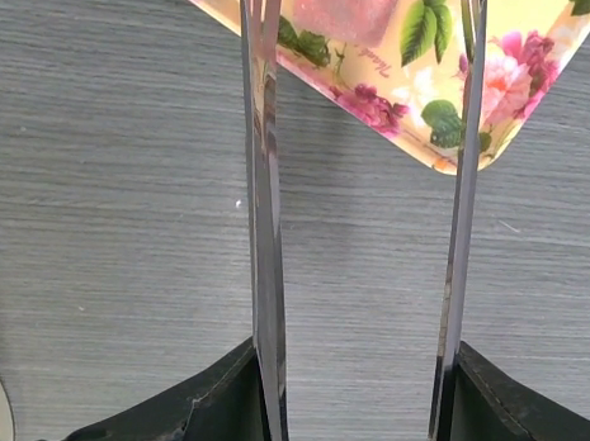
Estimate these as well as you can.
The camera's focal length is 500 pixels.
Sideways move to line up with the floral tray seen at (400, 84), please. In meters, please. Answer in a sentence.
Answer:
Lining my fingers up with the floral tray seen at (400, 84) takes a sideways move of 0.017 m right.
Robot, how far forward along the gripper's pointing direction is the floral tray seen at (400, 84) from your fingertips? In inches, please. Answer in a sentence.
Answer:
The approach-axis offset between the TCP and the floral tray seen at (400, 84) is 4.9 in.
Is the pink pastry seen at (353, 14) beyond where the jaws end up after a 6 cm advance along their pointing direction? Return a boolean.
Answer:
true
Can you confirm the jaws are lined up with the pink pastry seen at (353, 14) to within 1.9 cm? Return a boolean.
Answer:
false
